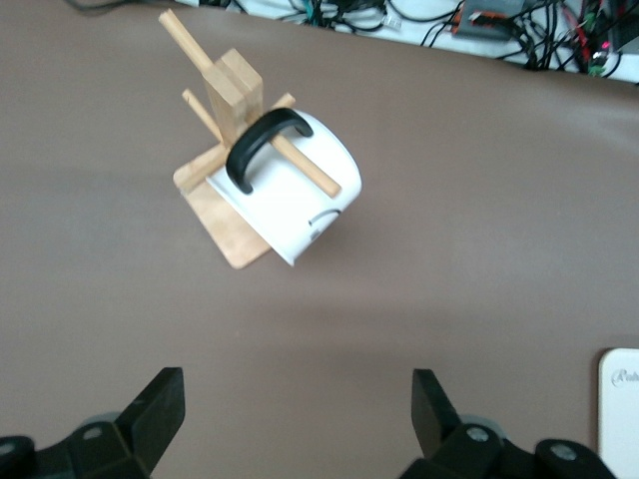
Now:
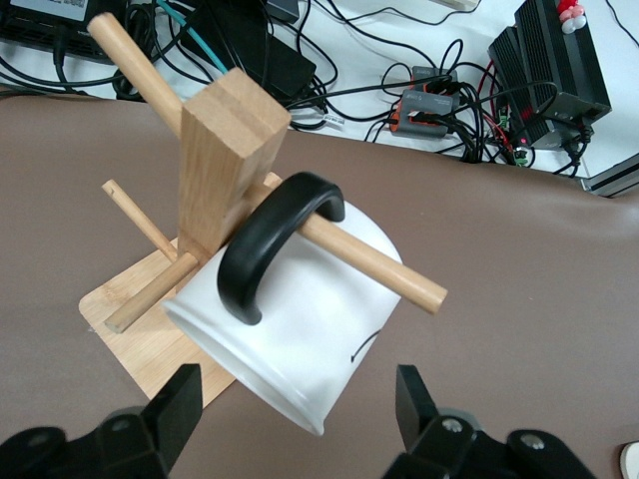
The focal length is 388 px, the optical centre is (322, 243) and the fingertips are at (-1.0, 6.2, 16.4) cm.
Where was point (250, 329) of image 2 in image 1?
[245, 199]
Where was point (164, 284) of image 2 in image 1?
[212, 166]
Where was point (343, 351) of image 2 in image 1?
[304, 218]
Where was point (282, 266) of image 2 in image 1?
[268, 162]
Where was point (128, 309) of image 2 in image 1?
[192, 181]
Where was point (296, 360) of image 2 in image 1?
[269, 220]
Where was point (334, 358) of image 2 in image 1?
[298, 221]
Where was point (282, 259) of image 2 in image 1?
[268, 158]
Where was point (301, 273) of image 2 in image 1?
[279, 168]
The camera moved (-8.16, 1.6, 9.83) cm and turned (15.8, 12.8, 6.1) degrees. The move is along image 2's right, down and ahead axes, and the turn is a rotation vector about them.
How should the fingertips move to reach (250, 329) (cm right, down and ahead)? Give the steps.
Match in image 1: (245, 199)
Lens distortion: small
Corrected for the turn = (245, 199) rotated by (-15.8, -12.8, -6.1) degrees = (149, 322)
Parallax in x = 149 - 250 = -101 px
Pixels from centre = 149 - 322 = -173 px
Depth = (focal length · move right - pixels from centre · move ahead) / parallax = (388 · (-8.16) - (-173) · 9.83) / (-101) = (-3166.08 - (-1700.59)) / (-101) = -1465.49 / (-101) = 14.5 cm
Right of the camera = (x - centre x) · depth / focal length = (250 - 322) · 14.5 / 388 = -2.7 cm
Down from the camera = (y - centre y) · depth / focal length = (329 - 243) · 14.5 / 388 = 3.2 cm
From the fingertips = (right, down, depth) - fingertips = (-2.7, 3.2, 14.5) - (-1.0, 6.2, 16.4) = (-1.7, -3.0, -1.9) cm
If I closed now, would that point be between the fingertips? no
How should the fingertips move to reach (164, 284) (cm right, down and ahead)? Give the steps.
Match in image 1: (212, 166)
Lens distortion: small
Corrected for the turn = (212, 166) rotated by (-15.8, -12.8, -6.1) degrees = (110, 290)
Parallax in x = 110 - 164 = -54 px
Pixels from centre = 110 - 322 = -212 px
Depth = (focal length · move right - pixels from centre · move ahead) / parallax = (388 · (-8.16) - (-212) · 9.83) / (-54) = (-3166.08 - (-2083.96)) / (-54) = -1082.12 / (-54) = 20.0 cm
Right of the camera = (x - centre x) · depth / focal length = (164 - 322) · 20.0 / 388 = -8.1 cm
Down from the camera = (y - centre y) · depth / focal length = (284 - 243) · 20.0 / 388 = 2.1 cm
From the fingertips = (right, down, depth) - fingertips = (-8.1, 2.1, 20.0) - (-1.0, 6.2, 16.4) = (-7.1, -4.1, 3.6) cm
If I closed now, would that point be between the fingertips? no
